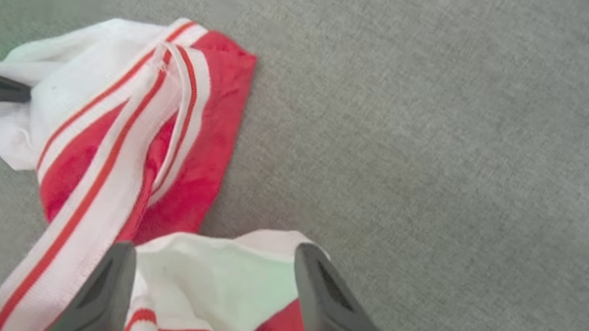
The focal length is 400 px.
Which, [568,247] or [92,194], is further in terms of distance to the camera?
[568,247]

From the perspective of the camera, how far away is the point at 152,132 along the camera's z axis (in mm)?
161

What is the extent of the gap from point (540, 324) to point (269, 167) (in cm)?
13.5

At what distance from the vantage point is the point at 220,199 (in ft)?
0.65

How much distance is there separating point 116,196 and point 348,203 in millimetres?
108

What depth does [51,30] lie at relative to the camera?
0.21 meters

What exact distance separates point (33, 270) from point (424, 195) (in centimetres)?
16.5

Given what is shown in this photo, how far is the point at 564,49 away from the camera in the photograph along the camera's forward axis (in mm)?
220

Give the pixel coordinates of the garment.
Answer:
[211, 299]

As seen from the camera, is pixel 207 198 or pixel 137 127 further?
pixel 207 198

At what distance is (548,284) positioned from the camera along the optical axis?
0.20m

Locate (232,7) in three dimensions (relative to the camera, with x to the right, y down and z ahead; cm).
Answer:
(-3.3, -8.5, 21.8)

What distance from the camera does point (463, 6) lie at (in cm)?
22.3

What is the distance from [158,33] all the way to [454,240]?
17.3cm

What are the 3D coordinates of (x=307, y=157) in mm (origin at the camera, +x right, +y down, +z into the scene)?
(6, -4, 202)

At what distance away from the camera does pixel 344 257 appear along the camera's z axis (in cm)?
19.4

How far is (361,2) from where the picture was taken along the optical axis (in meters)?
0.22

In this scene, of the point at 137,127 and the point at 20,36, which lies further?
the point at 20,36
